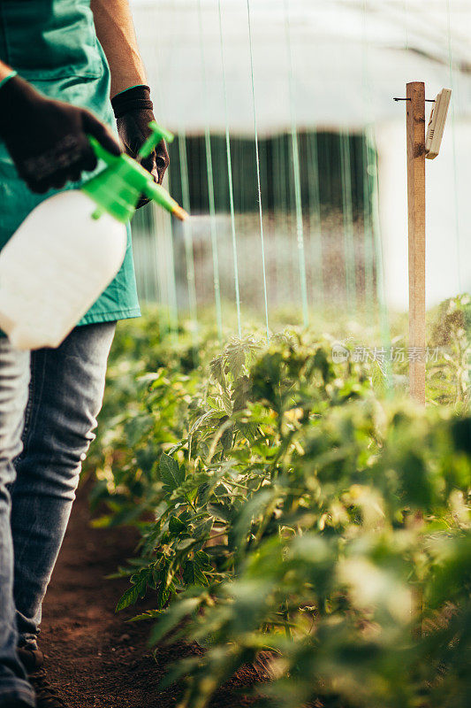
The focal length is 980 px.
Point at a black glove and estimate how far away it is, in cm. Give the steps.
Position in the image: (140, 130)
Edges: (127, 88), (148, 200)
Apparent size = √((148 − 127)² + (200 − 88)²) = 114 px
Physical size ≈ 21.0 cm
Distance from the camera = focal length × physical size / apparent size = 980 × 21.0 / 114 = 180.5 cm
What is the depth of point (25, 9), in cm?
156.2
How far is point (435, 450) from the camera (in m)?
1.32
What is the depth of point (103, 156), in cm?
147.9
